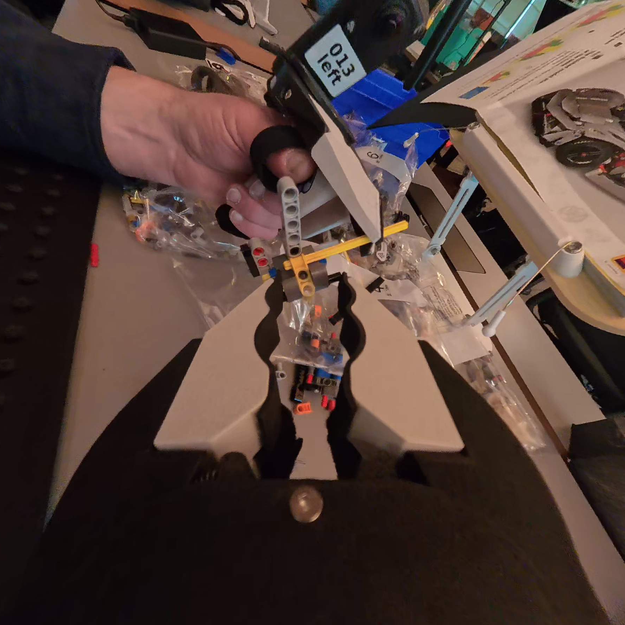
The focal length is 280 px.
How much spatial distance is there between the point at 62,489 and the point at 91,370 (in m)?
0.07

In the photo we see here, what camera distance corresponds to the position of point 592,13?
392mm

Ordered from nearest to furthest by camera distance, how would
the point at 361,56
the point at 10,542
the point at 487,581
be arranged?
the point at 487,581
the point at 10,542
the point at 361,56

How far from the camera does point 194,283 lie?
26.8 centimetres

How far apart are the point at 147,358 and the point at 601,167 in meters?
0.42

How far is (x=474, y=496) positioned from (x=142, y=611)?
2.23 inches

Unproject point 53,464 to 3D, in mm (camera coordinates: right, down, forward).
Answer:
(-149, 86, 161)

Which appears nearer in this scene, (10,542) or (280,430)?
(10,542)

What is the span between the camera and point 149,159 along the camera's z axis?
0.23 metres

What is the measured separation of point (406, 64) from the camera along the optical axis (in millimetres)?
2252

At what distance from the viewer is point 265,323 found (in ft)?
0.33

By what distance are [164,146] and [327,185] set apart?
0.494ft

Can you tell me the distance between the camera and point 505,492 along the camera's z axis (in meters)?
0.06

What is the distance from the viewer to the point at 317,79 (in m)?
0.21

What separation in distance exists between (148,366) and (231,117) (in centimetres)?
18.8

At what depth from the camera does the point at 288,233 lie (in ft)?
0.45

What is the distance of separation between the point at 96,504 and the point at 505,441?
0.09m

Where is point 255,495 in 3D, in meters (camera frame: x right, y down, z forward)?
(-0.010, 0.032, 0.051)

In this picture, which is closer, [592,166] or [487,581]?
[487,581]

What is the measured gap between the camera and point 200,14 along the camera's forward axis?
21.12 inches

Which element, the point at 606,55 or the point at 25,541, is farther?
the point at 606,55

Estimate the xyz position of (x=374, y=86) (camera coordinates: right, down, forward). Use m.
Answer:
(0.143, -0.525, 0.645)

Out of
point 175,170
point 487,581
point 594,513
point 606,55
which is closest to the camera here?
point 487,581
